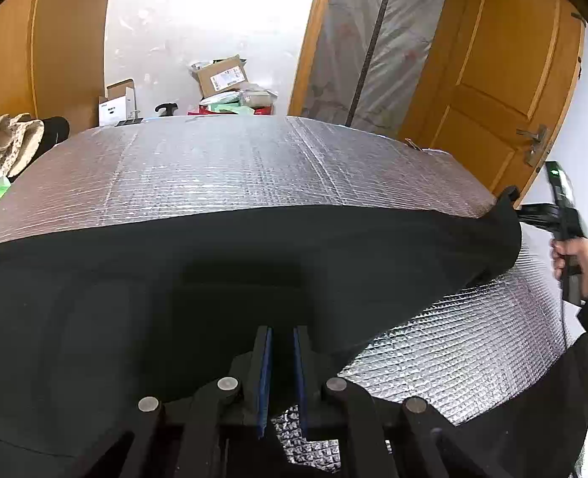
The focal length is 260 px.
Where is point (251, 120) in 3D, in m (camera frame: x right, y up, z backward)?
(-0.071, 0.206, -0.413)

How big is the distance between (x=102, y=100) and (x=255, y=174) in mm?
1202

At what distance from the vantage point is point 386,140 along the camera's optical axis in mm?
500

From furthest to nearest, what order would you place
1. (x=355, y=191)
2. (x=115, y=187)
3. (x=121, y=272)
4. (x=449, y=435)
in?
(x=355, y=191) → (x=115, y=187) → (x=121, y=272) → (x=449, y=435)

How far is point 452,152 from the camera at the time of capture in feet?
3.625

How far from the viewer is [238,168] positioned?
10.96 inches

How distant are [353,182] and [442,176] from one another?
0.255m

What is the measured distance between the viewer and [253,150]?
1.047 feet

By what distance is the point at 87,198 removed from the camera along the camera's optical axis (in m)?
0.205

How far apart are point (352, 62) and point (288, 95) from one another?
1.757ft

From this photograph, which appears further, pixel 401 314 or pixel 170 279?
pixel 401 314

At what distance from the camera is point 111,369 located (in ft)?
0.297

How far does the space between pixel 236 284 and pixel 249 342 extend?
0.036 m

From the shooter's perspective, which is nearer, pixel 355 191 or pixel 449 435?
pixel 449 435

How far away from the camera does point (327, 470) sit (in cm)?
8.6

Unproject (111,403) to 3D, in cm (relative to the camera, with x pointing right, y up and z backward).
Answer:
(-8.5, -7.4, -8.0)

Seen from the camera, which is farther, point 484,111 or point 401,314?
point 484,111

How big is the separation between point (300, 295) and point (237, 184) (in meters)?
0.152

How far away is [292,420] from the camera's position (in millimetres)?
104

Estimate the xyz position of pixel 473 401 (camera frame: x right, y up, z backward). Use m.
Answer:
(0.130, -0.110, -0.123)

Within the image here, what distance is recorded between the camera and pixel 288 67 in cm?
104.0

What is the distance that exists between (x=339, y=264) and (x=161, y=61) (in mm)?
1296

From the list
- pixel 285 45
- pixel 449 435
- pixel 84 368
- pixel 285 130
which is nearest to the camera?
pixel 449 435
